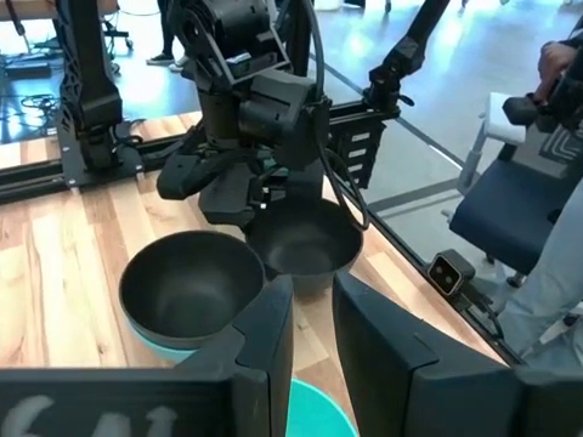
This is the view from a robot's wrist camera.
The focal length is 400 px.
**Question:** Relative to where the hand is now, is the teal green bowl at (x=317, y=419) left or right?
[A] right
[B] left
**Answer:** A

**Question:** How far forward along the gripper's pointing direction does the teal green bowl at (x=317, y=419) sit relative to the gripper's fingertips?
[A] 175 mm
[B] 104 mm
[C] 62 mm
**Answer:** A

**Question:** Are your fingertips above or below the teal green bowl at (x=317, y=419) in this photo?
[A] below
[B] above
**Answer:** B

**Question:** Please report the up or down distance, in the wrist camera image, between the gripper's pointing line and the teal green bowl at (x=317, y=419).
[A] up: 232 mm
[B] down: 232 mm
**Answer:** B

